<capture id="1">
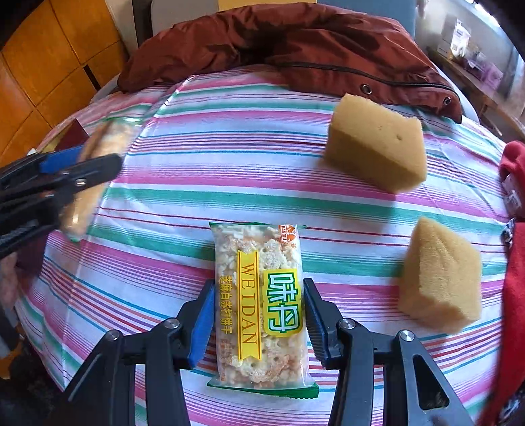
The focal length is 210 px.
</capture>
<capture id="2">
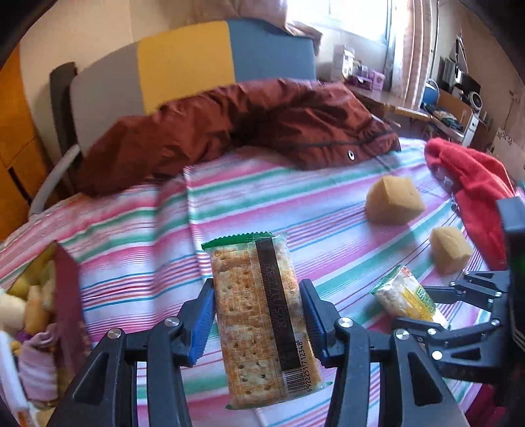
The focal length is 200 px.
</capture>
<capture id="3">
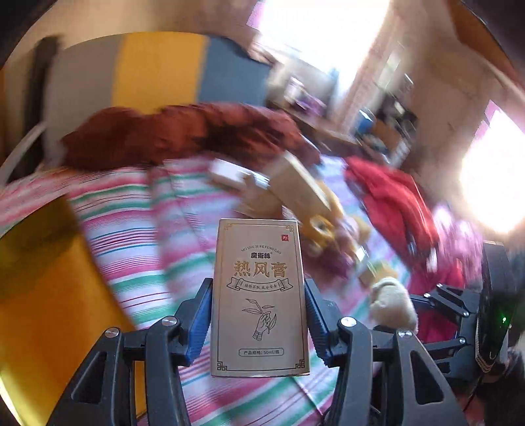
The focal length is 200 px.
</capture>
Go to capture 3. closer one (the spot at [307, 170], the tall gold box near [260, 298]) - The tall gold box near [260, 298]
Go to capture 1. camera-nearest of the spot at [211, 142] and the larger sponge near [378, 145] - The larger sponge near [378, 145]
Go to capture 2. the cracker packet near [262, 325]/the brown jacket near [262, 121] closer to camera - The cracker packet
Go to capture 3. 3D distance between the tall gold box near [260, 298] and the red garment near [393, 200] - 525 mm
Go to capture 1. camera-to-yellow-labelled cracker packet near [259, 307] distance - 98 mm
